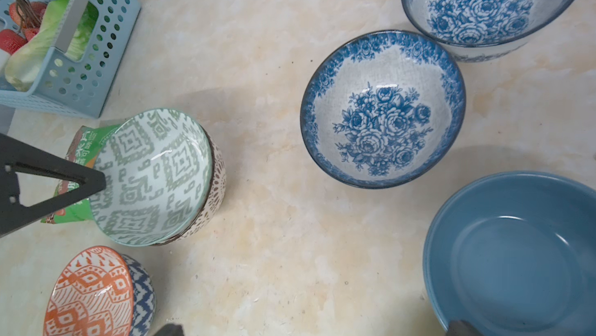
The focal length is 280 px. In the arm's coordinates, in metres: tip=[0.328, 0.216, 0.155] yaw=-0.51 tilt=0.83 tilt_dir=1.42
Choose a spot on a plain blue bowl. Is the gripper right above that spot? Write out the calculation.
Plain blue bowl: pixel (544, 265)
Where the gripper would land: (375, 285)
Error right in the image ≈ 0.114 m
Error up in the image ≈ 0.017 m
Image right, in the arm's axes = (cos(yaw), sin(yaw)) = (cos(-0.51), sin(-0.51)) = (0.873, -0.488)
Image up, in the arm's axes = (-sin(yaw), cos(yaw)) = (0.488, 0.873)
Move = error right × image right + error up × image up = 0.114 × (0.873, -0.488) + 0.017 × (0.488, 0.873) = (0.108, -0.041) m
Target = tip + move = (0.328, 0.216) + (0.108, -0.041) = (0.436, 0.175) m
Distance to move = √(0.108² + (-0.041)²) = 0.116 m
Lined up (within 0.02 m)? 0.116 ≥ 0.02, so no
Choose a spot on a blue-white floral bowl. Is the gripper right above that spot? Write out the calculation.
Blue-white floral bowl: pixel (383, 96)
Where the gripper would land: (375, 285)
Error right in the image ≈ 0.018 m
Error up in the image ≈ 0.154 m
Image right, in the arm's axes = (cos(yaw), sin(yaw)) = (cos(-0.51), sin(-0.51)) = (0.873, -0.488)
Image up, in the arm's axes = (-sin(yaw), cos(yaw)) = (0.488, 0.873)
Move = error right × image right + error up × image up = 0.018 × (0.873, -0.488) + 0.154 × (0.488, 0.873) = (0.091, 0.126) m
Target = tip + move = (0.328, 0.216) + (0.091, 0.126) = (0.419, 0.342) m
Distance to move = √(0.091² + 0.126²) = 0.155 m
Lined up (within 0.02 m)? 0.155 ≥ 0.02, so no
